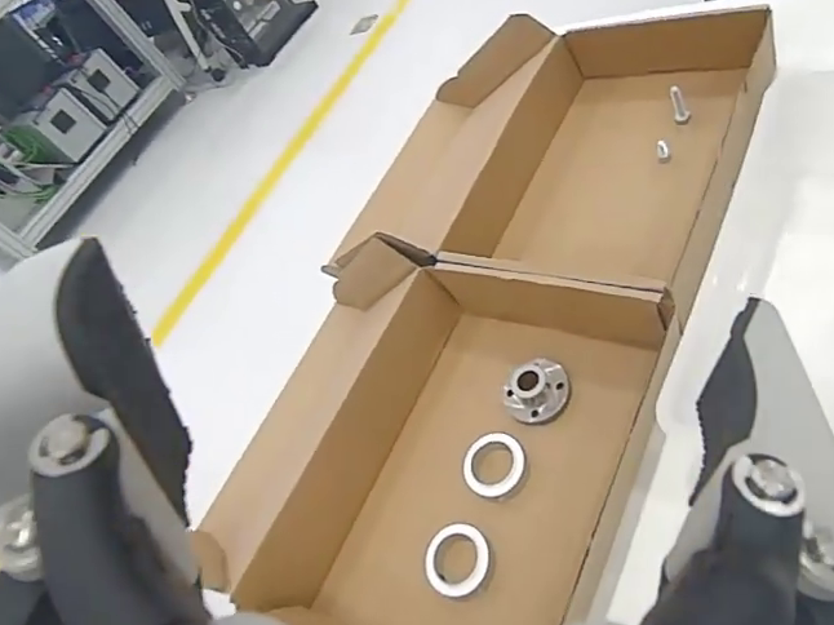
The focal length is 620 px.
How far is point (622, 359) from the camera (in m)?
0.483
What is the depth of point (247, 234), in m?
2.219
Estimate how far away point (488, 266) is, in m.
0.525
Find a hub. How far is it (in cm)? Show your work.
Position in the image: (533, 390)
Edge pixels: (502, 391), (569, 391)
Size in pixels = 569 - 502 = 67 px
Actual size ≈ 5.3 cm
Distance = focal length * actual size / size in pixels = 620 * 5.3 / 67 = 49.0 cm
